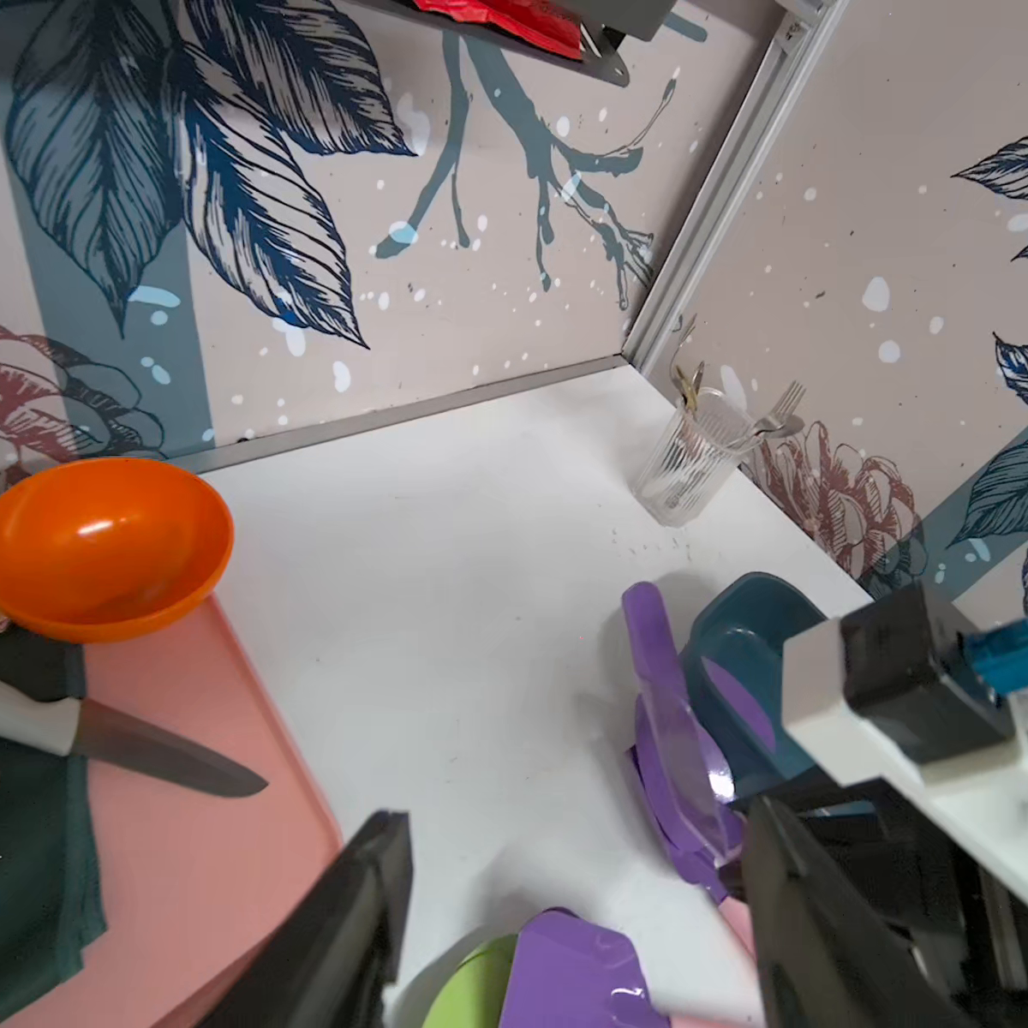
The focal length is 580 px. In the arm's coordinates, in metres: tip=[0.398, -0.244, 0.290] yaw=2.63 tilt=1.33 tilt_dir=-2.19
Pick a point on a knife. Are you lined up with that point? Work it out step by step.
Knife: pixel (35, 713)
Spot straight below the gripper: below the image
Gap right in the image: about -0.186 m
Gap up in the image: about 0.111 m
Image right, in the arm's axes = (cos(yaw), sin(yaw)) = (cos(2.63), sin(2.63)) = (-0.872, 0.490)
Image up, in the arm's axes = (-sin(yaw), cos(yaw)) = (-0.490, -0.872)
Move = gap right * image right + gap up * image up = -0.186 * (-0.872, 0.490) + 0.111 * (-0.490, -0.872) = (0.108, -0.188) m
New position = tip + move = (0.398, -0.244) + (0.108, -0.188) = (0.506, -0.432) m
Distance to move = sqrt(0.108^2 + (-0.188)^2) = 0.217 m
Lined up (within 0.02 m)? 0.217 >= 0.02, so no
